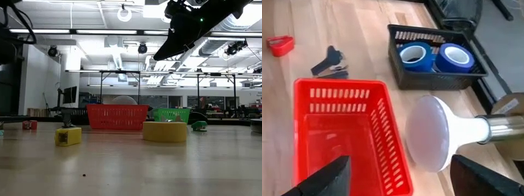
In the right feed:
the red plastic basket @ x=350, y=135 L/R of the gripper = left
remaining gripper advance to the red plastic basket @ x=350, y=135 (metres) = 0.20
